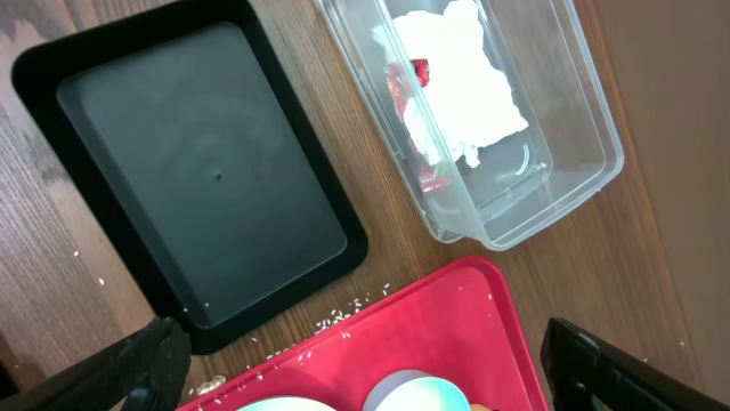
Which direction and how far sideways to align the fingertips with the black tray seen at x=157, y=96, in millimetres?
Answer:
185 mm left
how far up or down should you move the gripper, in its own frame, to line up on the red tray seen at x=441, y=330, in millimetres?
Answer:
240 mm down
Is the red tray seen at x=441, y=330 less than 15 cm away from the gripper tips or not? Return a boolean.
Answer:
false
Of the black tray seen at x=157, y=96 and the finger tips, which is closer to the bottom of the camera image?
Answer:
the finger tips
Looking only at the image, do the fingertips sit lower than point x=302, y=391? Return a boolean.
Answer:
false
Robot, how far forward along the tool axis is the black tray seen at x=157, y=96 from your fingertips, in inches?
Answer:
10.5 in
